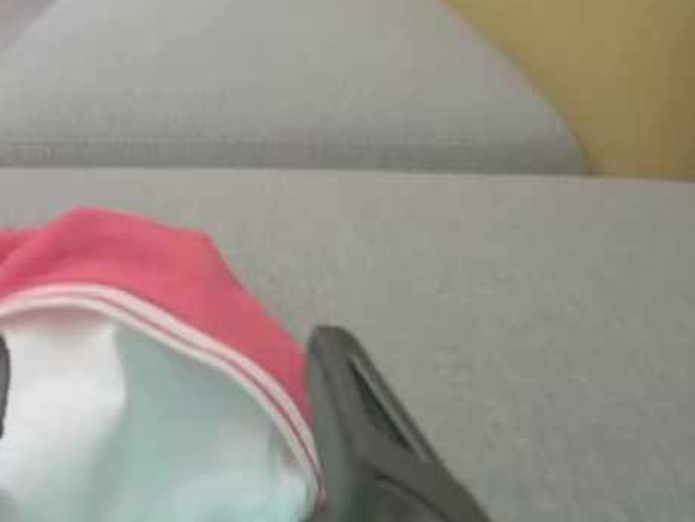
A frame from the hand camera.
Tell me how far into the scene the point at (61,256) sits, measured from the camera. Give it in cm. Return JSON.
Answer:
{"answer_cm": 20.5}
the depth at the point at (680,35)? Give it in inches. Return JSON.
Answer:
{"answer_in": 24.0}
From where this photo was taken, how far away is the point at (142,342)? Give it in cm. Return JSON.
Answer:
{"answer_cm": 17.3}
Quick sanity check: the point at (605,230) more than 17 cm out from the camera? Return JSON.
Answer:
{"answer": true}
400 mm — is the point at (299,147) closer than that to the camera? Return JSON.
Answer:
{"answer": false}
